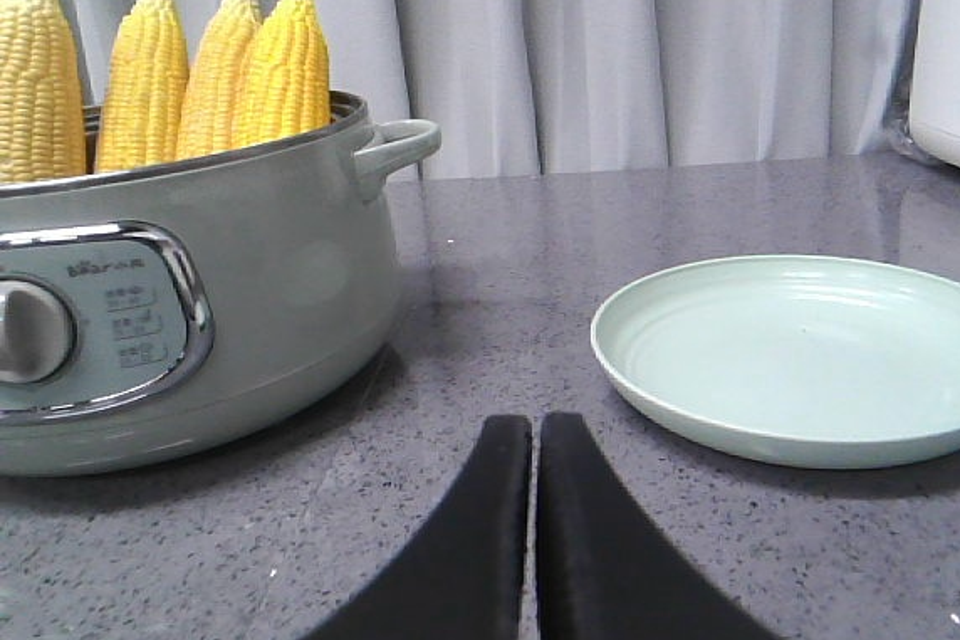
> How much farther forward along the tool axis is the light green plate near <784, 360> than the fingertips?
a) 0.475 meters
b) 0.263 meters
b)
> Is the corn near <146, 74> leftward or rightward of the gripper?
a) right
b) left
b)
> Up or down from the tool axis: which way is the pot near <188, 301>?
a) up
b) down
b)
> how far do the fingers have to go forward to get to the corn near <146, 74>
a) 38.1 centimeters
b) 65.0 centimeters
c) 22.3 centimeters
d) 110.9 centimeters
a)
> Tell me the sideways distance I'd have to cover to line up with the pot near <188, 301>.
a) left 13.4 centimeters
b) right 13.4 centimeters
a)
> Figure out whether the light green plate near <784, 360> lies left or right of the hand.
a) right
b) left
a)
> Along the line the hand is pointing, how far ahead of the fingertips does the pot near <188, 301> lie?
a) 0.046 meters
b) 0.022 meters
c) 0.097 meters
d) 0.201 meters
d)
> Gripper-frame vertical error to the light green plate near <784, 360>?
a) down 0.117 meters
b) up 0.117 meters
a)
